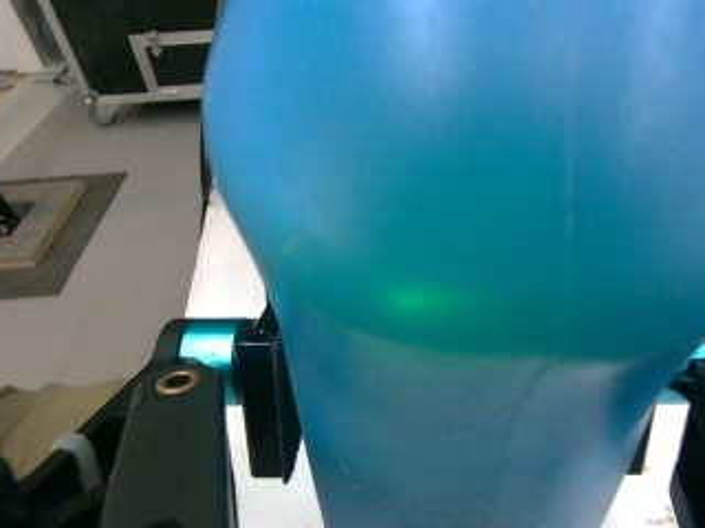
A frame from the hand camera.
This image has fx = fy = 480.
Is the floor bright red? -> No, it's grey
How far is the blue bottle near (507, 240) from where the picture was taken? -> around 4.2 centimetres
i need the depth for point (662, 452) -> around 23.4 centimetres
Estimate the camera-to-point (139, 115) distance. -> around 194.8 centimetres
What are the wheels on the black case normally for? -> Rolling it around
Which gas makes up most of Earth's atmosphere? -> Nitrogen
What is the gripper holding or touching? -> A translucent blue bottle-like object
